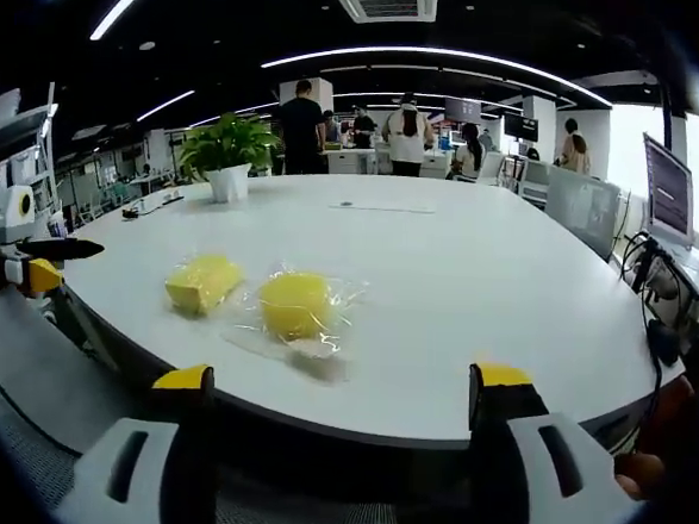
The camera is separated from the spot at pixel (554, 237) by 0.483 metres.
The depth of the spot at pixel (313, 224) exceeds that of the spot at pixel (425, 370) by 0.352 metres.
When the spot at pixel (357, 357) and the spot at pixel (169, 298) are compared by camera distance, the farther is the spot at pixel (169, 298).
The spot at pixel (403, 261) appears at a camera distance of 0.398 metres.
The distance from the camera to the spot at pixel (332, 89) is 5.240 metres.
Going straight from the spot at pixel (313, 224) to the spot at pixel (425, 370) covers 0.426 metres.
